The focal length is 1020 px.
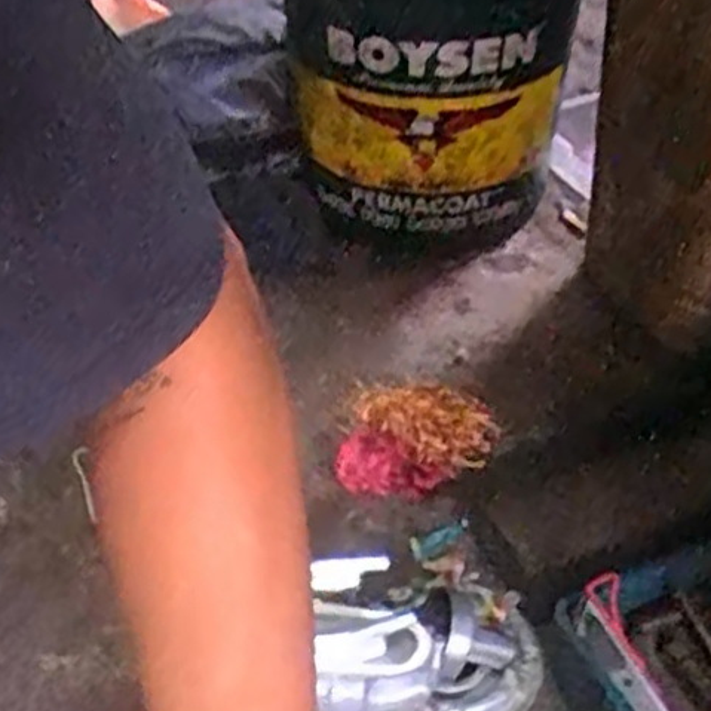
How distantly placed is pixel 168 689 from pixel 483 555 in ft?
1.359

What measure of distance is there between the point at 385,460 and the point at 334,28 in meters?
0.369

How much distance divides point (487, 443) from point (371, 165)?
0.304 metres

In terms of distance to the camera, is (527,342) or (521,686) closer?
(521,686)

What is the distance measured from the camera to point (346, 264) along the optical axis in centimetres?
109.3

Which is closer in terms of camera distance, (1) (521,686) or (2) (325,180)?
(1) (521,686)

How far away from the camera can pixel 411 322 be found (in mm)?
917

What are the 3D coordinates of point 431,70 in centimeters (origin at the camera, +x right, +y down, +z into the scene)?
(6.4, -24.1, 86.8)

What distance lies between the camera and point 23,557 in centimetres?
75.3

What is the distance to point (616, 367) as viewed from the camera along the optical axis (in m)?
0.899

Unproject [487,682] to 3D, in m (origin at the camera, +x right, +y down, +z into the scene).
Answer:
(0.084, 0.209, 0.653)

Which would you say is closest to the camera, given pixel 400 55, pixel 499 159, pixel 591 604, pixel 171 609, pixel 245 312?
pixel 171 609

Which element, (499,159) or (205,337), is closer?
(205,337)

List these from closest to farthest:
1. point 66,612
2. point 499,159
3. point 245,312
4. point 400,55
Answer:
point 245,312 < point 66,612 < point 400,55 < point 499,159

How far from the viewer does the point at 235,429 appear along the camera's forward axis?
0.373m

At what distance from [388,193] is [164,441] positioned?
62.3 cm

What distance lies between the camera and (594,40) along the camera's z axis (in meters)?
1.199

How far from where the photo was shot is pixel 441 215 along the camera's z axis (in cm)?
95.3

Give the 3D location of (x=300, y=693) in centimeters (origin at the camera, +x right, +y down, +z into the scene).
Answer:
(-1.9, 11.6, 34.9)

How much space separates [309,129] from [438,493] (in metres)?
0.406

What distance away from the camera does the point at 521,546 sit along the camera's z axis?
72.6cm

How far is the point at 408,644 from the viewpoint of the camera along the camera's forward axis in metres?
0.616

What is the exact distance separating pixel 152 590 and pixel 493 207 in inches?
26.78
